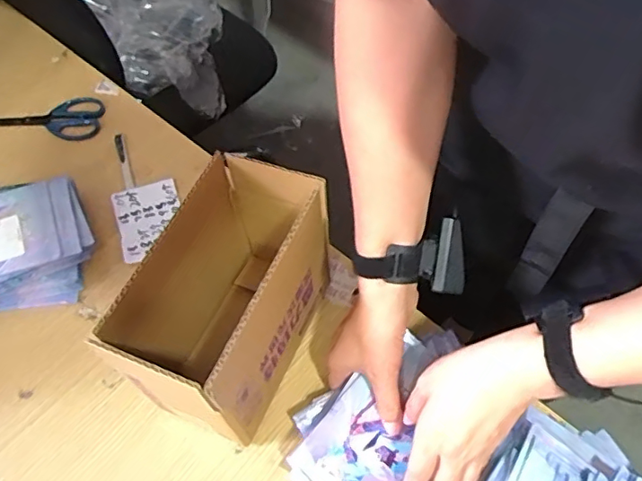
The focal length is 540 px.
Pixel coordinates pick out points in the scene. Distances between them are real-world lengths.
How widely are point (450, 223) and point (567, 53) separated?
0.805 ft

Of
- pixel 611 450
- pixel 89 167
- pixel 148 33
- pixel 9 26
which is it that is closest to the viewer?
pixel 611 450

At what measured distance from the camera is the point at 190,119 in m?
1.117

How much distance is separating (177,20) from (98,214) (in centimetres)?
58.9

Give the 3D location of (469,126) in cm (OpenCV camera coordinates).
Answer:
(15.4, -11.9, 56.5)

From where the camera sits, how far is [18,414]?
59.3cm

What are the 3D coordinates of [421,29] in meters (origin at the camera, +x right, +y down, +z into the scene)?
(0.072, -0.151, 0.388)

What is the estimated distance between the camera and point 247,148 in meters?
1.690

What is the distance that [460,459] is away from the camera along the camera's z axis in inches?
18.45

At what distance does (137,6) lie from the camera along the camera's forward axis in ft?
3.797

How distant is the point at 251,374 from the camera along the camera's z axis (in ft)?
1.605

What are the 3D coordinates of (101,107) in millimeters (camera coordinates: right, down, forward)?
(-334, -203, 827)

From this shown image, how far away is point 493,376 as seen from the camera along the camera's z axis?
433mm

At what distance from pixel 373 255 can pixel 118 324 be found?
22.2 centimetres

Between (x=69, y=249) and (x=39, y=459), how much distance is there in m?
0.229

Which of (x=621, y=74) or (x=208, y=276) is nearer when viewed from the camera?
(x=621, y=74)

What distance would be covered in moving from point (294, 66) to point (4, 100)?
4.182ft

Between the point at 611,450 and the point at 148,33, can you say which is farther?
the point at 148,33

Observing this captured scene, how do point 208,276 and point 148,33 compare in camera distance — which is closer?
point 208,276

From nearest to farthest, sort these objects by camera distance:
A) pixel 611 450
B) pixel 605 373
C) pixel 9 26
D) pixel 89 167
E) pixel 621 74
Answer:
pixel 621 74, pixel 605 373, pixel 611 450, pixel 89 167, pixel 9 26

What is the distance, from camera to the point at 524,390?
17.00 inches

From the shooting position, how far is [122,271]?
679mm

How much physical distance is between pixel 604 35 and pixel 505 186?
0.358 meters
